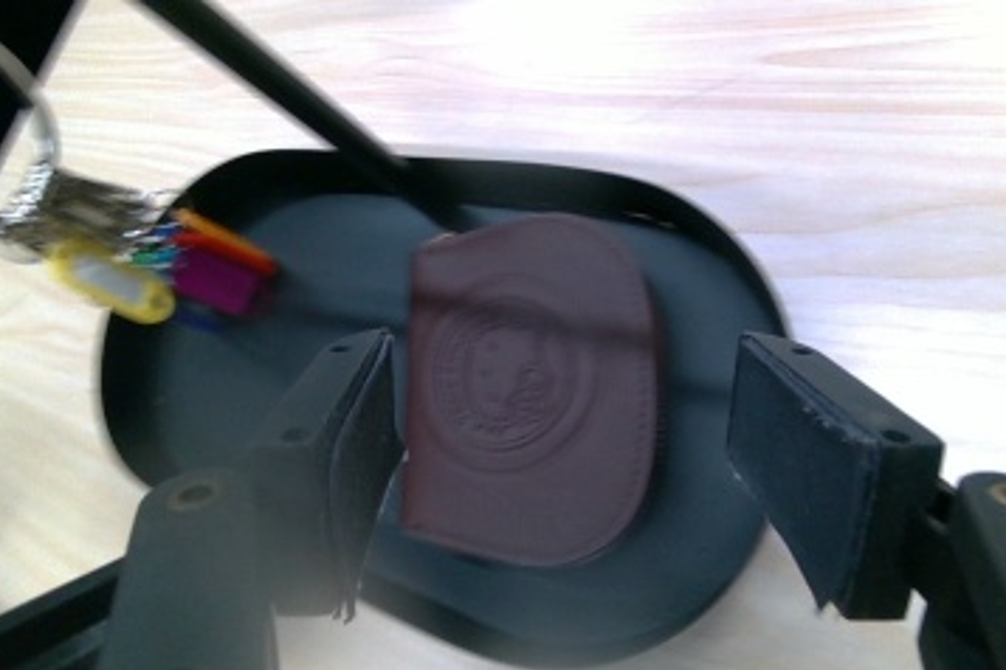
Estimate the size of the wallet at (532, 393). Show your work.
Actual size ≈ 10.8 cm
Edges: (526, 563), (539, 215)
Apparent size = √((539 − 526)² + (563 − 215)²) = 348 px
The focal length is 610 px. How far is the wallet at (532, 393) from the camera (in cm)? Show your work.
Depth = focal length × actual size / apparent size = 610 × 10.8 / 348 = 18.9 cm
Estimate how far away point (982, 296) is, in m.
0.17
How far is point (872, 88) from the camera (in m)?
0.20
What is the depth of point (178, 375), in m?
0.30
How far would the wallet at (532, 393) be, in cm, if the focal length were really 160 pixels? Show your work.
Depth = focal length × actual size / apparent size = 160 × 10.8 / 348 = 5.0 cm
